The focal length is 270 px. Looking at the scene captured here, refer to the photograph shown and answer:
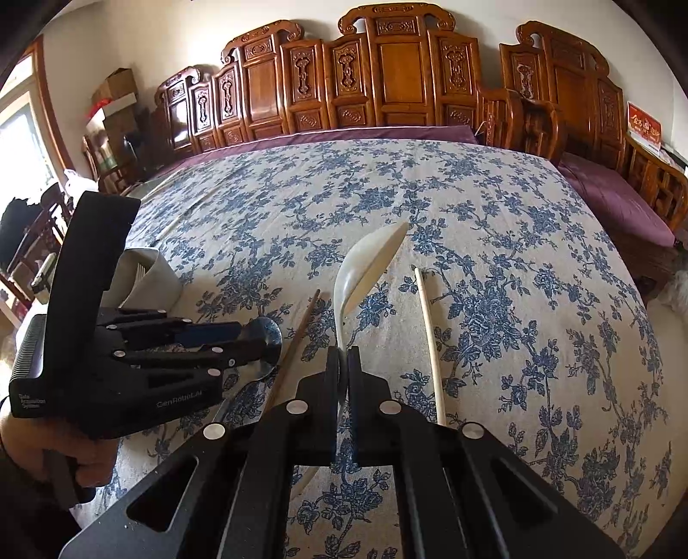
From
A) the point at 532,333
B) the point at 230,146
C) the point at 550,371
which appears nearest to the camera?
the point at 550,371

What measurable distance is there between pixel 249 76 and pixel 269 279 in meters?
1.420

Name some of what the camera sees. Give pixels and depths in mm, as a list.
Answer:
- table [473, 206]: 295 mm
- white spoon [369, 262]: 130 mm

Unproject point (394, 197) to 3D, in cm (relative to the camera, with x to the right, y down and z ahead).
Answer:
(6.8, -12.2, 32.9)

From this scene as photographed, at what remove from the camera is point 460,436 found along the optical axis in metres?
0.065

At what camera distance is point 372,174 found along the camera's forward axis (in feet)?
1.269

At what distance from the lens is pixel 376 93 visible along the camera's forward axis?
0.922m

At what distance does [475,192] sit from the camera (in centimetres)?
31.8

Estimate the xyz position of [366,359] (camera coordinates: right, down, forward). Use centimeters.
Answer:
(1.7, 4.9, 18.4)

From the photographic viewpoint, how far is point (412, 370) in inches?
6.79

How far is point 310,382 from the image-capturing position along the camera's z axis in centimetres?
9.7

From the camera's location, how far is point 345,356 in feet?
0.393

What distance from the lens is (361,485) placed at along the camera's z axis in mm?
125

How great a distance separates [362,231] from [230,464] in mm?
260

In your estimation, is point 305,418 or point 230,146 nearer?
point 305,418

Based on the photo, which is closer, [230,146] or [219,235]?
[219,235]

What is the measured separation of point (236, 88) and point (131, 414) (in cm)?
160.5

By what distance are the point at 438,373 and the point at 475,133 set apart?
3.467ft
